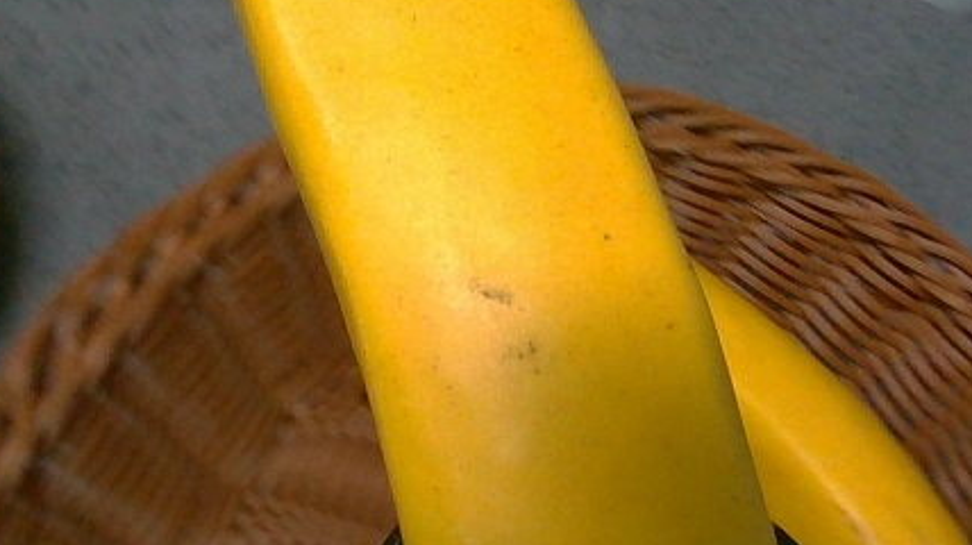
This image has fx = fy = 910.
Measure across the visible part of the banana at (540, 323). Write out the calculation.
Real span ≈ 3.1 cm
Endpoints: (362, 366), (698, 286)
Span in pixels = √((698 − 362)² + (366 − 286)²) = 345 px
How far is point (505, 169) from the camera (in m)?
0.077
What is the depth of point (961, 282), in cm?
22.6
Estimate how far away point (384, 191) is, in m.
0.078
